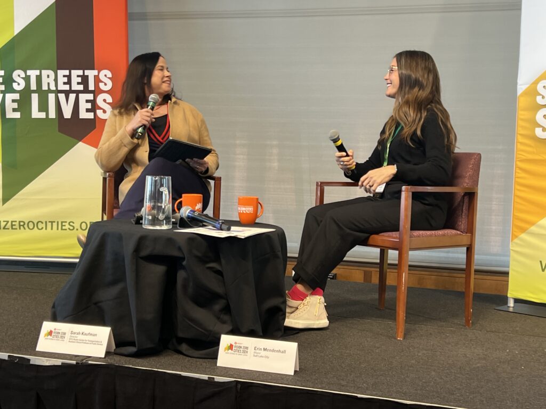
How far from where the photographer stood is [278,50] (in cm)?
370

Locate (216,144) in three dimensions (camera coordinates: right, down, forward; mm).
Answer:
(-356, -383, 3832)

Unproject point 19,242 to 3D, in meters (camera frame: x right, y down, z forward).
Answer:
(-1.50, 0.22, 3.57)

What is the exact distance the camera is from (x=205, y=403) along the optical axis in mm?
1678

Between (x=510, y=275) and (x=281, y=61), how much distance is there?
1.81 metres

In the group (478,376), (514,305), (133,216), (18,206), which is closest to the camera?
(478,376)

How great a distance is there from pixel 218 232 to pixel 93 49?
202 cm

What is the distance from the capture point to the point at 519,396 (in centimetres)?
166

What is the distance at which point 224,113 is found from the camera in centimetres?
380

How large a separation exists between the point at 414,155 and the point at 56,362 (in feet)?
5.10

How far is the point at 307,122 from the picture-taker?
367cm

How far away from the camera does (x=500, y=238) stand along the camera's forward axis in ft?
11.1

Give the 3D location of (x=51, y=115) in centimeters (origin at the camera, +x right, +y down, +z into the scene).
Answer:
(-128, -51, 349)

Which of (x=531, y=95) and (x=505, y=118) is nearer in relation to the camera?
(x=531, y=95)

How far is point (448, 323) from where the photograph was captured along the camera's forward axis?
2564 millimetres

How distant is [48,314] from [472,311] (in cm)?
186

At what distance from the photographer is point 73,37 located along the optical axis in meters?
3.45

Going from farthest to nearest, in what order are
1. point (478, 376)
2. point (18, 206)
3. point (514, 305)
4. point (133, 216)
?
point (18, 206), point (514, 305), point (133, 216), point (478, 376)

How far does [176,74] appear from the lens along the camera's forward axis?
385 centimetres

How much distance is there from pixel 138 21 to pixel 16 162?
118cm

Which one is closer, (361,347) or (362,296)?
(361,347)

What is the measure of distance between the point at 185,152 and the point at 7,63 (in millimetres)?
1643

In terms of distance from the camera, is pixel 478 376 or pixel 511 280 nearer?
pixel 478 376
